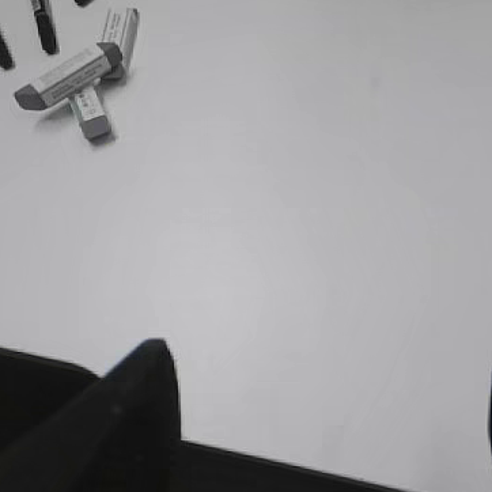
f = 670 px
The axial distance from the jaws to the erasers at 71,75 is 0.301 m.
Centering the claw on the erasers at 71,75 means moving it 0.150 m left and 0.003 m up.
